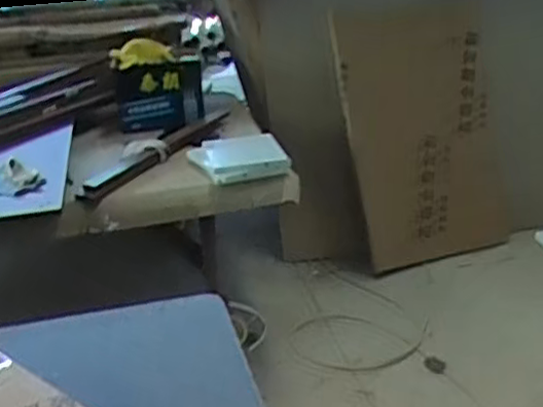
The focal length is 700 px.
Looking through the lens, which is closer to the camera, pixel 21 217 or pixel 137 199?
pixel 21 217

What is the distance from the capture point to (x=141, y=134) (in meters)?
2.243

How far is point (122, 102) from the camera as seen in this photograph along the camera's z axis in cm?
222.7

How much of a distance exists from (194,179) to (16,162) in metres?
0.462

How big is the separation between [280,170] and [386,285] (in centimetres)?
76.6

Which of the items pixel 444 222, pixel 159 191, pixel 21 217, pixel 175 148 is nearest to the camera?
pixel 21 217

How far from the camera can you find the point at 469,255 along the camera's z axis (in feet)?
8.458

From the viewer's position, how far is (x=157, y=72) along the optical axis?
2.213 metres

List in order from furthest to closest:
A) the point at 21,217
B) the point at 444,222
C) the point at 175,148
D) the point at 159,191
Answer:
the point at 444,222
the point at 175,148
the point at 159,191
the point at 21,217

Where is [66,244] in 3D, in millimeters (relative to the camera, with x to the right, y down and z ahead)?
(-508, 101, 1736)

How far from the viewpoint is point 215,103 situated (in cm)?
245.9

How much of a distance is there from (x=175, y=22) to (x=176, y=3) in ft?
0.289

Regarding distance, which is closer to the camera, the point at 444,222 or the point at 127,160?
the point at 127,160

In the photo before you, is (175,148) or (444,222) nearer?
(175,148)

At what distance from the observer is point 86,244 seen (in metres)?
1.769

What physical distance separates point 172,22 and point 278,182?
0.983 metres

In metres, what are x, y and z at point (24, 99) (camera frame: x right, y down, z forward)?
(-0.747, -0.315, 2.114)

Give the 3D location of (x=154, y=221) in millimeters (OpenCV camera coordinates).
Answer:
(-309, 48, 1862)

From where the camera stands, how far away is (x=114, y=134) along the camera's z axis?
2.222 metres

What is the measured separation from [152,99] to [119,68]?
5.74 inches

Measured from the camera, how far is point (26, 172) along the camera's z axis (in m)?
1.798

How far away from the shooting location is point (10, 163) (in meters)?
1.780

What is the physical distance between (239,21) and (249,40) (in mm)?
88
